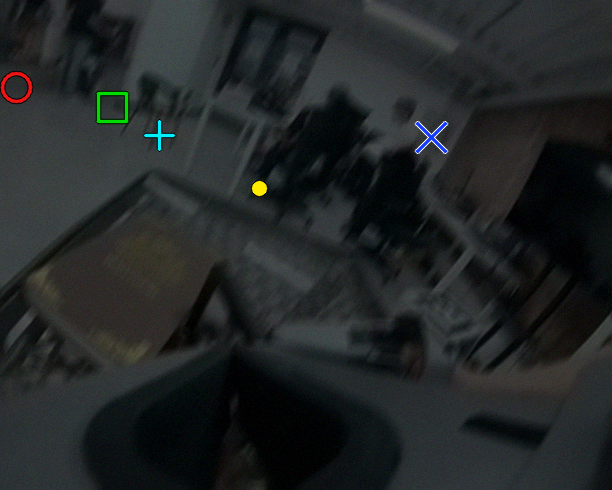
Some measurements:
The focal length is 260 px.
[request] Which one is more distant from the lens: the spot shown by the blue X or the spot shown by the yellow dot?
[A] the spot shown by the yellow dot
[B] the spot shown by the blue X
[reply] [B] the spot shown by the blue X
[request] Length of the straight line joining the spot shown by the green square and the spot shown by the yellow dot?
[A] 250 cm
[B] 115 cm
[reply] [A] 250 cm
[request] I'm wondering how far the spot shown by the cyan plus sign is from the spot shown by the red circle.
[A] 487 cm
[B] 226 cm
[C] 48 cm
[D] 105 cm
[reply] [B] 226 cm
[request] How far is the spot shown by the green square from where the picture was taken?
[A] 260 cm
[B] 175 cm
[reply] [A] 260 cm
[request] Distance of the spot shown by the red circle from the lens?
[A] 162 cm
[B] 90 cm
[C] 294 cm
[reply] [A] 162 cm
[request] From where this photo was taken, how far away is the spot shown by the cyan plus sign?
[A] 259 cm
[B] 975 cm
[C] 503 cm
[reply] [A] 259 cm
